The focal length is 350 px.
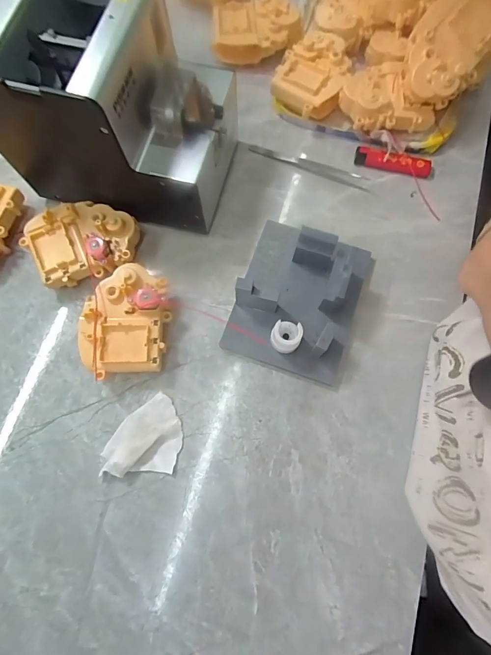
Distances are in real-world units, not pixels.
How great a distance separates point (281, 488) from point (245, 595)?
0.083 m

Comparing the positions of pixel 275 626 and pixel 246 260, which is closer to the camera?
pixel 275 626

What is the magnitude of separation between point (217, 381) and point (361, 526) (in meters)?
0.168

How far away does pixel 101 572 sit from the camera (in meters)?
0.281

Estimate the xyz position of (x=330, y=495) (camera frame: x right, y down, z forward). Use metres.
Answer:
(0.071, 0.140, 0.293)

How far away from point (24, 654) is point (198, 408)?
221 millimetres

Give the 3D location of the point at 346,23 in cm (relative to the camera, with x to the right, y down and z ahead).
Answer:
(11.1, -33.4, 38.6)

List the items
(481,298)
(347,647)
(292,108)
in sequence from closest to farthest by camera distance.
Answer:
(481,298), (347,647), (292,108)

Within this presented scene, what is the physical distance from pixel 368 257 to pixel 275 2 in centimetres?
30.9

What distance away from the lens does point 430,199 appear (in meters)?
0.371

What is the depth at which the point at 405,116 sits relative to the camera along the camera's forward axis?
361 millimetres

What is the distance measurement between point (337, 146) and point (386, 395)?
0.275m

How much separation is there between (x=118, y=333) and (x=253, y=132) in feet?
0.885

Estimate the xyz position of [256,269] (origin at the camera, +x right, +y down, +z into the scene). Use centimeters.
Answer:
(1.1, -5.5, 33.8)

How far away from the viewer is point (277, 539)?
0.929ft

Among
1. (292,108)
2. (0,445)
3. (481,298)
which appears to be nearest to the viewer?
(481,298)

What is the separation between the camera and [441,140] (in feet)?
1.230

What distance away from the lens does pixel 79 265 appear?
0.325 meters

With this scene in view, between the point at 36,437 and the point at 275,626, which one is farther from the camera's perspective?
the point at 36,437

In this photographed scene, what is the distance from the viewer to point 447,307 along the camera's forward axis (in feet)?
1.112

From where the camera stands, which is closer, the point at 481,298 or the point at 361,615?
the point at 481,298

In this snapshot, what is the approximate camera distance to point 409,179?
376 mm

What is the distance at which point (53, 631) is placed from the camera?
27.1 cm
